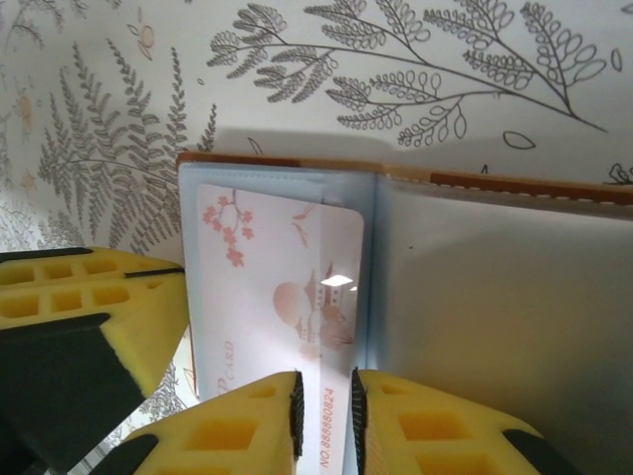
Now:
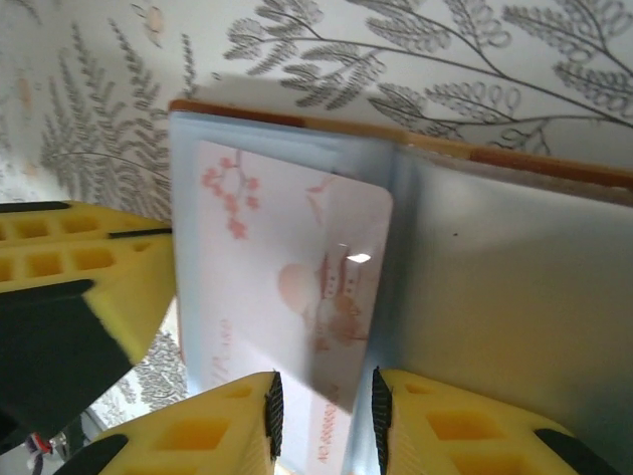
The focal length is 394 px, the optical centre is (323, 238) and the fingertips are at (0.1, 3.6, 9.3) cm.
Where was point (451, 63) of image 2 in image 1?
[388, 57]
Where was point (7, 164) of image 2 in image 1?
[6, 178]
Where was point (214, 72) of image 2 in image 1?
[198, 78]
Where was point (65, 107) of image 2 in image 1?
[64, 120]
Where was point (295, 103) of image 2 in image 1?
[267, 99]
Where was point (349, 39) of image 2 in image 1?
[309, 43]
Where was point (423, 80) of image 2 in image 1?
[368, 72]
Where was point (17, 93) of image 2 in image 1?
[18, 111]
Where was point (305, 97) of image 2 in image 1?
[275, 94]
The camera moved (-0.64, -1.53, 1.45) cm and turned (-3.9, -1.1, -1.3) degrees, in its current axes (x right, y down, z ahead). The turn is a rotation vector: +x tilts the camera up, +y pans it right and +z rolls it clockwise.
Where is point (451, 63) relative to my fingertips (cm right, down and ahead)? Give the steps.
In image 1: (388, 57)
Lens distortion: small
With the camera's turn undone = (388, 57) rotated by (3.9, 1.1, 1.3) degrees = (403, 24)
Shift in x = 403 - 451 = -48 px
Pixels from centre = 403 - 323 = 80 px
Depth = (focal length × move right - pixels from centre × move ahead) / shift = (394 × (-0.64) - 80 × 1.45) / (-48) = (-252.16 - 116) / (-48) = -368.16 / (-48) = 7.7 cm
Right of the camera = (x - centre x) × depth / focal length = (451 - 323) × 7.7 / 394 = 2.5 cm
Down from the camera = (y - centre y) × depth / focal length = (63 - 238) × 7.7 / 394 = -3.4 cm
Offset = (right, down, depth) - fingertips = (2.5, -3.4, 7.7) - (0.1, 3.6, 9.3) = (2.4, -7.0, -1.6) cm
Between the fingers? no
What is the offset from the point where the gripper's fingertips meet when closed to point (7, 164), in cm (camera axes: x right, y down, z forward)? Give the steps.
In image 1: (6, 178)
Lens distortion: small
With the camera's turn undone = (6, 178) rotated by (3.9, 1.1, 1.3) degrees = (16, 144)
Shift in y = 144 - 164 = -20 px
Pixels from centre = 144 - 238 = -94 px
Depth = (focal length × move down - pixels from centre × move ahead) / shift = (394 × (-1.53) - (-94) × 1.45) / (-20) = (-602.82 - (-136.3)) / (-20) = -466.52 / (-20) = 23.3 cm
Right of the camera ≈ -19.0 cm
Down from the camera ≈ -4.5 cm
Offset = (right, down, depth) - fingertips = (-19.0, -4.5, 23.3) - (0.1, 3.6, 9.3) = (-19.1, -8.1, 14.0) cm
Between the fingers? no
